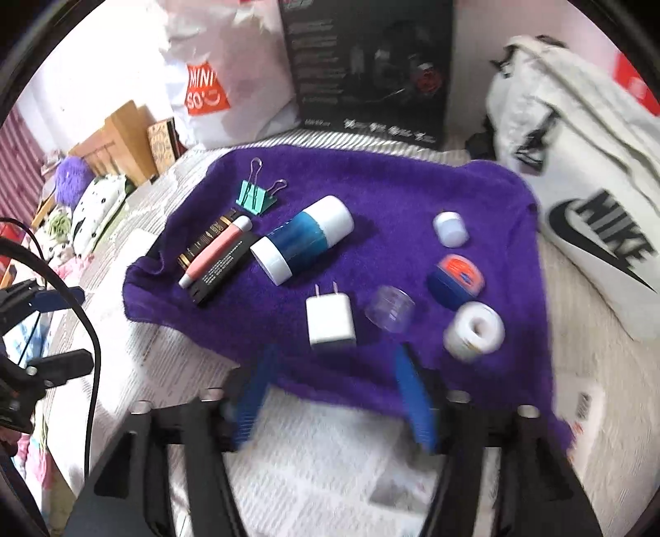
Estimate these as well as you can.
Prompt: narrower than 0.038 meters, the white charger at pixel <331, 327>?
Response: yes

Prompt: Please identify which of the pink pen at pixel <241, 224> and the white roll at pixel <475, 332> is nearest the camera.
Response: the white roll

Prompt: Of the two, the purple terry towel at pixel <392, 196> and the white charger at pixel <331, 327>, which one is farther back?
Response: the purple terry towel

